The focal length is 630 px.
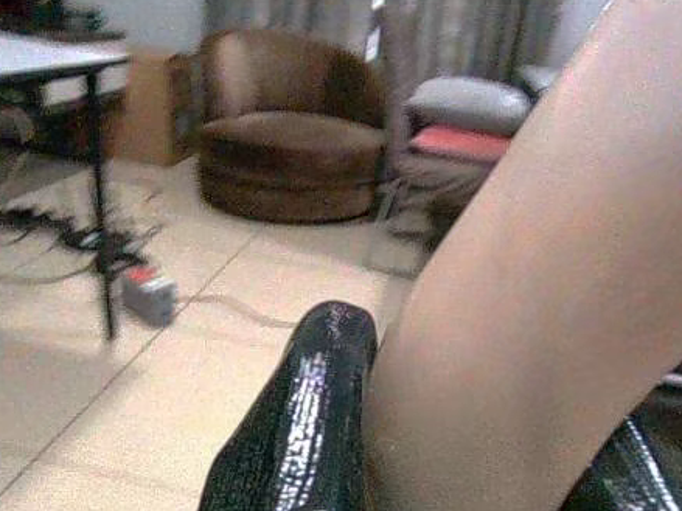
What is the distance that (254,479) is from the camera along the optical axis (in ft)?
0.194

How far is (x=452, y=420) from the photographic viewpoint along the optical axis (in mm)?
61

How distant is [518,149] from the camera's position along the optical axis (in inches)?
2.46

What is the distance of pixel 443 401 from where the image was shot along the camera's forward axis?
6.1 centimetres

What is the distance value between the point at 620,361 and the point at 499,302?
0.039 ft

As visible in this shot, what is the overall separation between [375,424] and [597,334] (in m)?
0.026

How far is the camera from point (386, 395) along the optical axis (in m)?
0.067

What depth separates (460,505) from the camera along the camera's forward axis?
0.203ft

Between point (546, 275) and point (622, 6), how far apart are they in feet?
0.092

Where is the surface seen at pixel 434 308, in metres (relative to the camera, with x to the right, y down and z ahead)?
(0.010, 0.005, 0.064)

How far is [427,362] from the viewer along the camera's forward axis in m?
0.063

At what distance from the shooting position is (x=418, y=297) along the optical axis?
0.224 feet

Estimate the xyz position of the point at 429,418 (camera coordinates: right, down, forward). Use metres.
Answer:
(0.009, 0.016, 0.062)

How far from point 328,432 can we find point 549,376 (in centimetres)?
2.2

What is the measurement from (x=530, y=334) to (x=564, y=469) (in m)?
0.014

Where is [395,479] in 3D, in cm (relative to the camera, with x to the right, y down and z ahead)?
(0.6, 2.4, 6.5)

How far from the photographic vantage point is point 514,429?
58 mm
